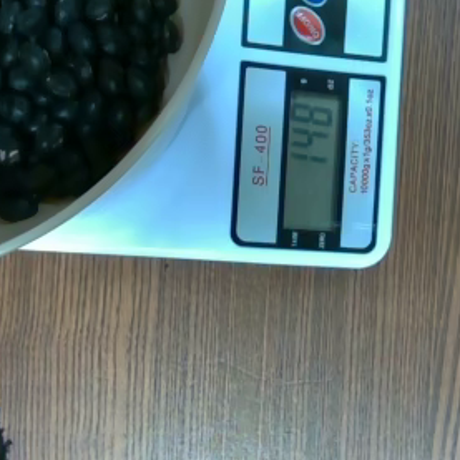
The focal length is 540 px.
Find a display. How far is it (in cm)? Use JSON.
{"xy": [309, 206], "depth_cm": 20.2}
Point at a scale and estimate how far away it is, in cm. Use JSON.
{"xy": [264, 190], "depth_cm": 19.9}
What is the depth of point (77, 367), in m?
0.219
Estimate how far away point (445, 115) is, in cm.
22.0
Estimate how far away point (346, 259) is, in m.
0.204
